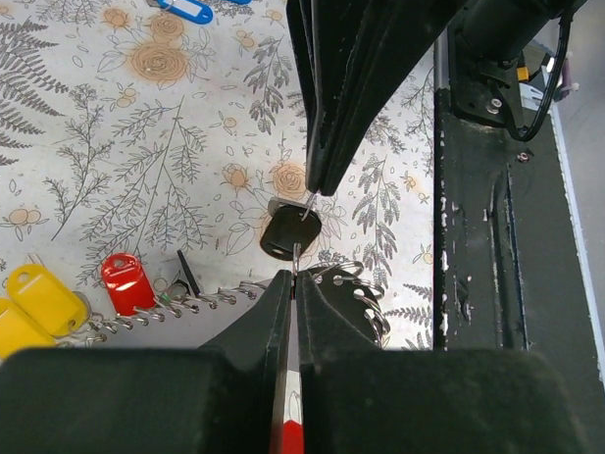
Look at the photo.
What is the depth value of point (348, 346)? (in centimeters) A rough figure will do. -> About 8 centimeters
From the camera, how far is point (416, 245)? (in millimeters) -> About 278 millimeters
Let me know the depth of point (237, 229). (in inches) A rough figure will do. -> About 10 inches
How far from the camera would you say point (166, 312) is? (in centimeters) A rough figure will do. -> About 17 centimeters
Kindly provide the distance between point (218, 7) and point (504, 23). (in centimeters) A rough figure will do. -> About 25 centimeters
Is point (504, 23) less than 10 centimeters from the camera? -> No
